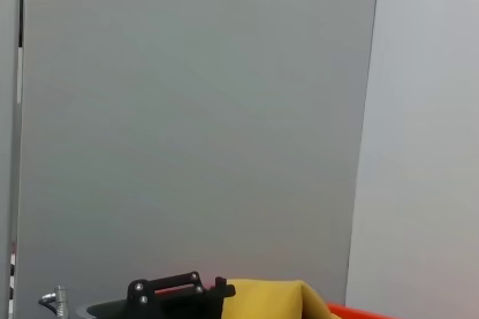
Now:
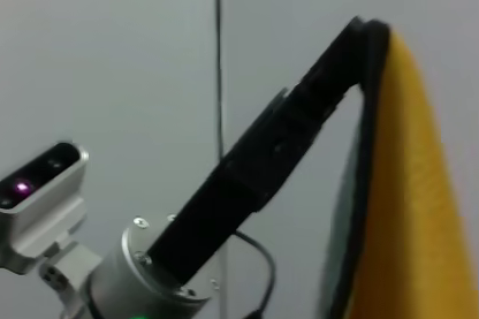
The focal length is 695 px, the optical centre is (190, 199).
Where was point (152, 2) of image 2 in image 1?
out of view
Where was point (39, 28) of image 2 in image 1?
out of view
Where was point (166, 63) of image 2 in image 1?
out of view
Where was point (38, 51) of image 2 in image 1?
out of view
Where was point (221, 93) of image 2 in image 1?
out of view
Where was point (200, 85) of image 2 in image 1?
out of view
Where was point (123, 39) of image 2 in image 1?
out of view
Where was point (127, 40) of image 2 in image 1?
out of view
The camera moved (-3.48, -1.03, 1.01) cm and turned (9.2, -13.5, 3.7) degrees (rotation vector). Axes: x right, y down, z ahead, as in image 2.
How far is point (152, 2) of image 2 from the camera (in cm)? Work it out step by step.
Same point in image 1: out of view, so can't triangulate
Depth: about 72.5 cm
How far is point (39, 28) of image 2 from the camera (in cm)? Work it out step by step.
Same point in image 1: out of view, so can't triangulate
Depth: about 72.0 cm
